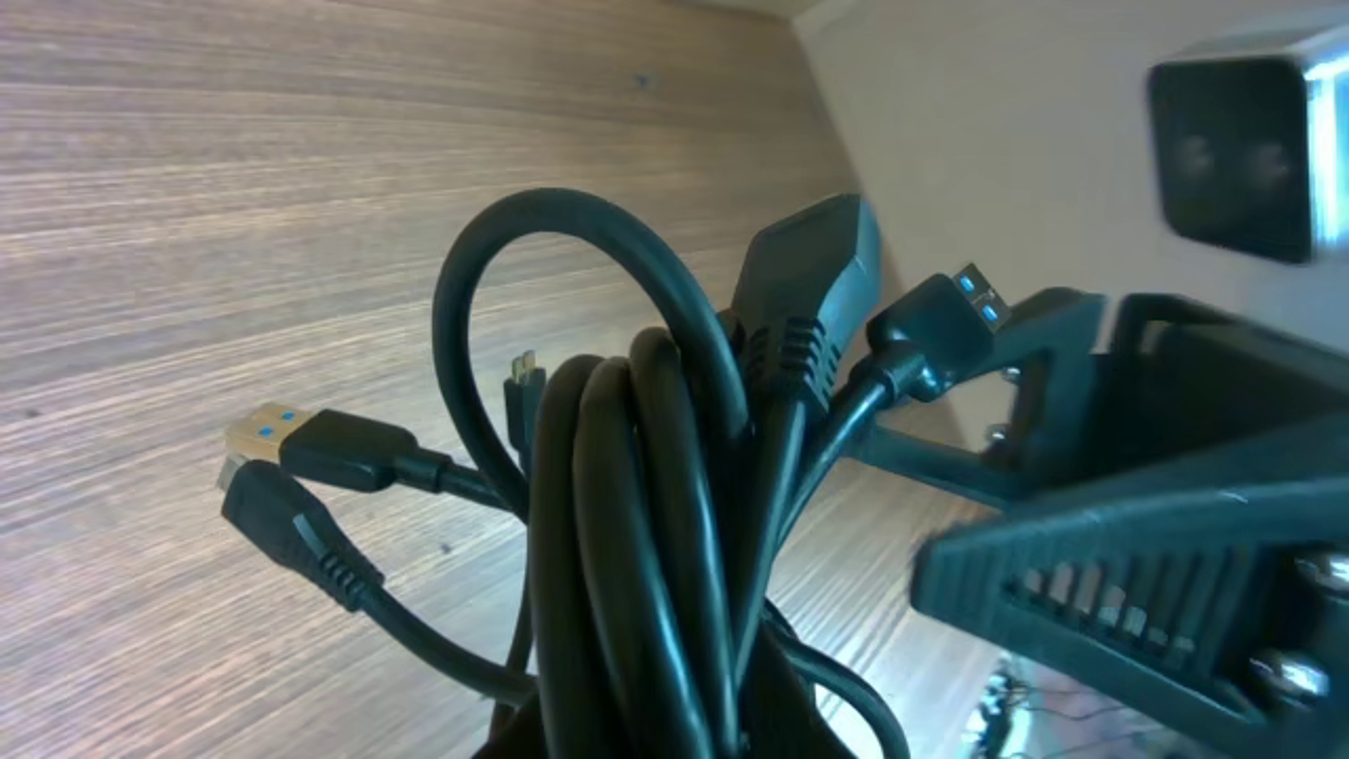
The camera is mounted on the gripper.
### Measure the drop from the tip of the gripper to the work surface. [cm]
29.6 cm

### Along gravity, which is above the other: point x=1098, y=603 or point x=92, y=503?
point x=1098, y=603

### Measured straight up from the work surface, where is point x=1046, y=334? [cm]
31.7 cm

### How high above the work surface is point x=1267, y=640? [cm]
34.6 cm

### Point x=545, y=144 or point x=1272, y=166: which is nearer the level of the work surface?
point x=545, y=144

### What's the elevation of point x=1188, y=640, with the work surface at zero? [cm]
33.6 cm

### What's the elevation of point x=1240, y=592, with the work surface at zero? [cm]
34.6 cm

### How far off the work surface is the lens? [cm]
37.2 cm

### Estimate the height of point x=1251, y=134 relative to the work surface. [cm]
36.7 cm

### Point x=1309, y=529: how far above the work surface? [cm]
35.8 cm

